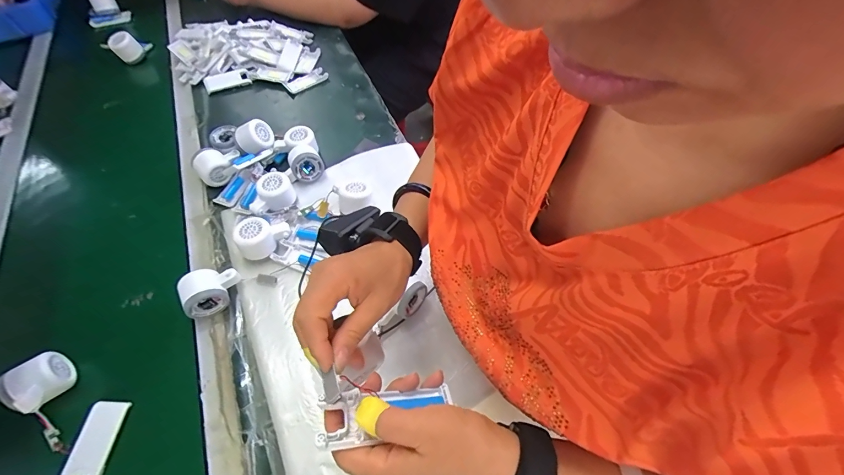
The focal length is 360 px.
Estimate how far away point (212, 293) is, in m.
0.53
